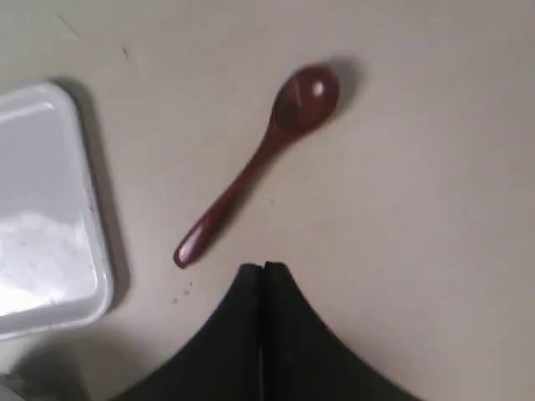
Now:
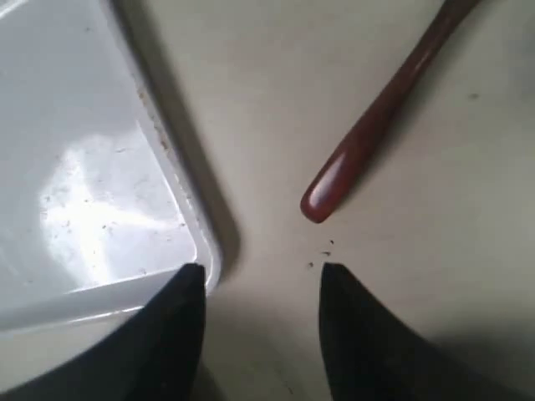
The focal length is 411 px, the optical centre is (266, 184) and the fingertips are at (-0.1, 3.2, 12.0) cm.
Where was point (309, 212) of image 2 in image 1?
[178, 261]
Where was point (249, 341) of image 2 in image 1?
[122, 360]
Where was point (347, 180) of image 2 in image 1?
[201, 241]
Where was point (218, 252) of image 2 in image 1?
[112, 286]
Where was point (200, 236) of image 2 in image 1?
[101, 272]
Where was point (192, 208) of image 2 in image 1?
[100, 252]
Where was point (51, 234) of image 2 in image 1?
out of view
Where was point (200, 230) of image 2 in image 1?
[102, 268]
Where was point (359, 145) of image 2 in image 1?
[210, 221]
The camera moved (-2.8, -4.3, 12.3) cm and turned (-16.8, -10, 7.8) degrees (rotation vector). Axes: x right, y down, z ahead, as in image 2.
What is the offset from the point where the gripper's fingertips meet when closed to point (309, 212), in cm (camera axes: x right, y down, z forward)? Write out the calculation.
In image 1: (178, 261)
Lens distortion: small
Without the rotation = (178, 261) rotated by (16.8, 10, -7.8) degrees = (255, 145)
Disparity in y = 145 − 212 = -67 px
Pixels from centre = 145 − 184 = -39 px
Depth = (focal length × move down − pixels from centre × move ahead) / disparity = (411 × (-4.3) − (-39) × 12.3) / (-67) = (-1767.3 − (-479.7)) / (-67) = -1287.6 / (-67) = 19.2 cm
Right of the camera = (x − centre x) × depth / focal length = (309 − 266) × 19.2 / 411 = 2.0 cm
Down from the camera = (y − centre y) × depth / focal length = (212 − 184) × 19.2 / 411 = 1.3 cm
Offset = (right, down, depth) − fingertips = (2.0, 1.3, 19.2) − (-0.1, 3.2, 12.0) = (2.1, -1.9, 7.2) cm
If I closed now, would that point be between the fingertips? no
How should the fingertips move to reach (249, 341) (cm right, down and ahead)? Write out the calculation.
In image 1: (122, 360)
Lens distortion: small
Without the rotation = (122, 360) rotated by (16.8, 10, -7.8) degrees = (221, 237)
Disparity in y = 237 − 341 = -104 px
Pixels from centre = 237 − 184 = 53 px
Depth = (focal length × move down − pixels from centre × move ahead) / disparity = (411 × (-4.3) − 53 × 12.3) / (-104) = (-1767.3 − 651.9) / (-104) = -2419.2 / (-104) = 23.3 cm
Right of the camera = (x − centre x) × depth / focal length = (249 − 266) × 23.3 / 411 = -1.0 cm
Down from the camera = (y − centre y) × depth / focal length = (341 − 184) × 23.3 / 411 = 8.9 cm
Offset = (right, down, depth) − fingertips = (-1.0, 8.9, 23.3) − (-0.1, 3.2, 12.0) = (-0.9, 5.7, 11.3) cm
If I closed now, would that point be between the fingertips? no
